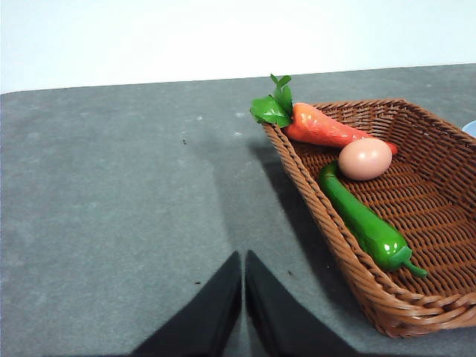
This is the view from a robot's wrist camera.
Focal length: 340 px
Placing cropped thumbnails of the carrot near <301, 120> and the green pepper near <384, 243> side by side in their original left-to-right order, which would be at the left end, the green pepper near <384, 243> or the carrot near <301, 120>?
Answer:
the carrot
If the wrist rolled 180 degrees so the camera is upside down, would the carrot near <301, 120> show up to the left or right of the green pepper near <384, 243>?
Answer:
right
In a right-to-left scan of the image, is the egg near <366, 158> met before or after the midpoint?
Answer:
before
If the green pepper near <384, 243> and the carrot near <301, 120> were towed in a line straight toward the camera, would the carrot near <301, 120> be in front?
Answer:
no
